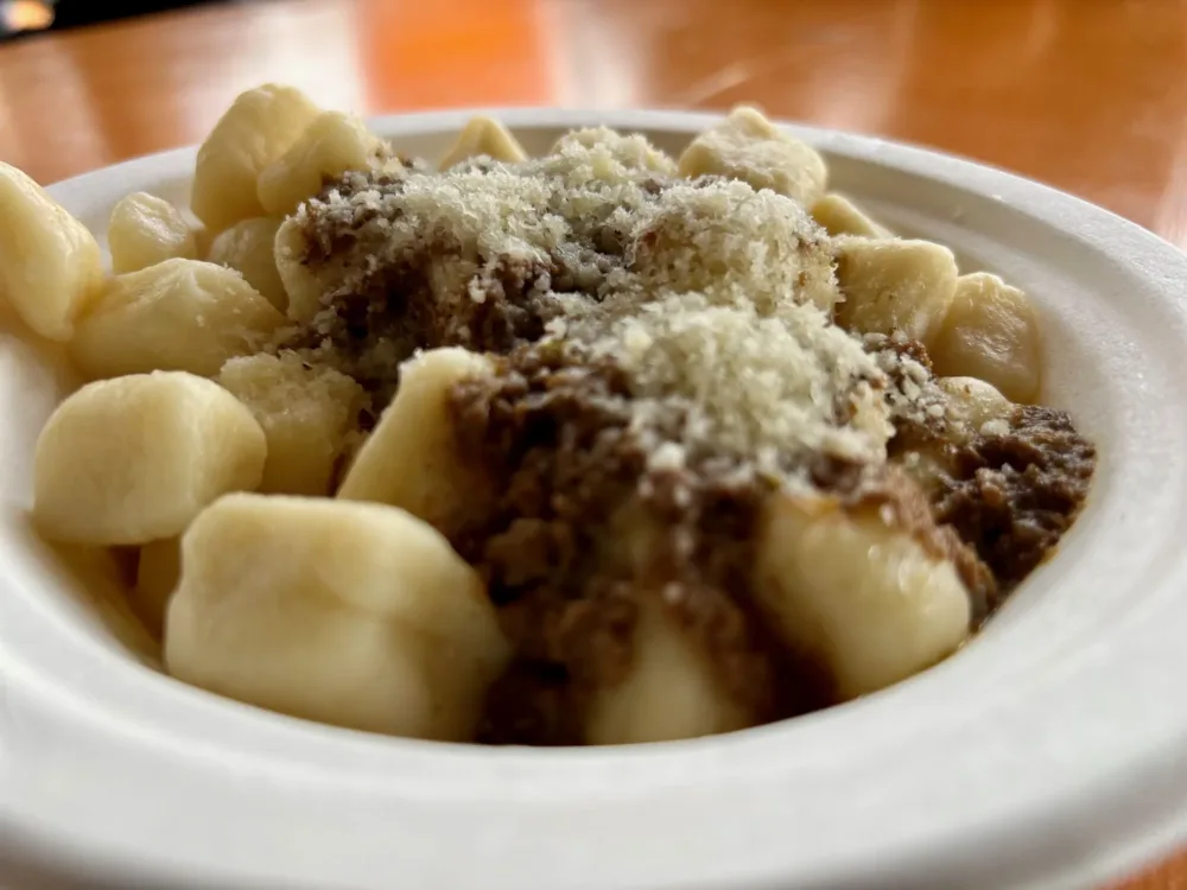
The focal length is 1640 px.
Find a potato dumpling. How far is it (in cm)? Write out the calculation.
Location: (334, 616)
Endpoints: (182, 573), (505, 663)
Size in the image = sqrt((505 - 182)^2 + (663 - 573)^2) = 335 px
Real size: about 2.7 cm
Depth = focal length * real size / size in the image = 1640 * 2.7 / 335 = 13.2 cm
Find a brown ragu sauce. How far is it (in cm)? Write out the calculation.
Location: (658, 413)
Endpoints: (308, 241), (1014, 585)
Size in the image = sqrt((1014 - 308)^2 + (585 - 241)^2) = 785 px
Real size: about 7.0 cm
Depth = focal length * real size / size in the image = 1640 * 7.0 / 785 = 14.6 cm
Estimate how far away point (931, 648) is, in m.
0.14
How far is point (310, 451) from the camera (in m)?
0.16
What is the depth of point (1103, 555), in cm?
14.1
